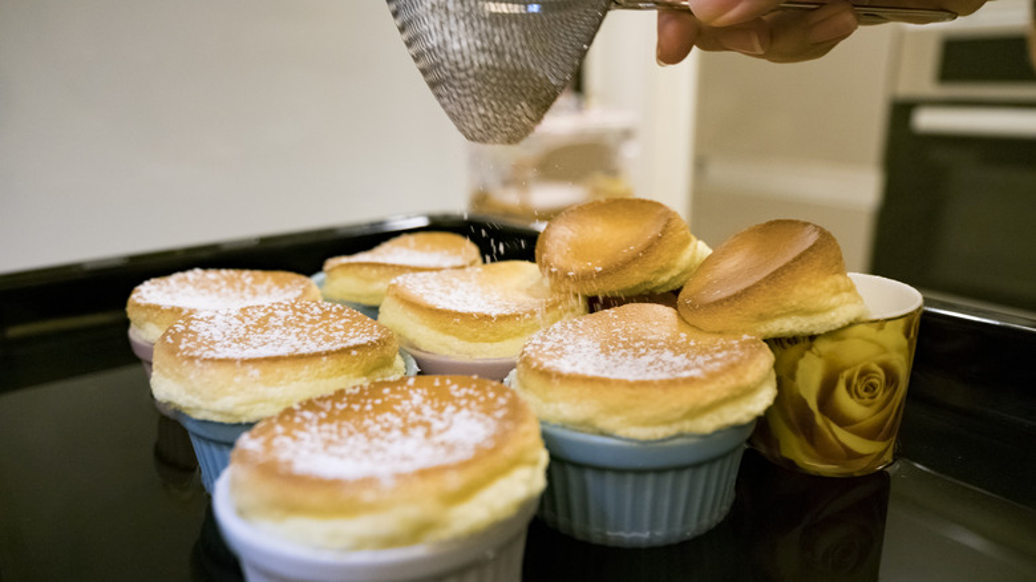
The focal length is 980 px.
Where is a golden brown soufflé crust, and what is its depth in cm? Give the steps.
Location: (391, 461)
Endpoints: (231, 483), (542, 443)
Size in pixels = √((542 − 231)² + (483 − 443)²) = 314 px
Real size ≈ 9.1 cm
Depth = focal length × real size ÷ size in pixels = 980 × 9.1 ÷ 314 = 28.4 cm
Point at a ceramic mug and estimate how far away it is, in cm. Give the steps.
Location: (845, 387)
Endpoints: (794, 467), (909, 286)
Size in pixels = √((909 − 794)² + (467 − 286)²) = 214 px
Real size ≈ 8.0 cm
Depth = focal length × real size ÷ size in pixels = 980 × 8.0 ÷ 214 = 36.6 cm
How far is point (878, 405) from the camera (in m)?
0.366
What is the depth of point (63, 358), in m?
0.523
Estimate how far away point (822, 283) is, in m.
0.356
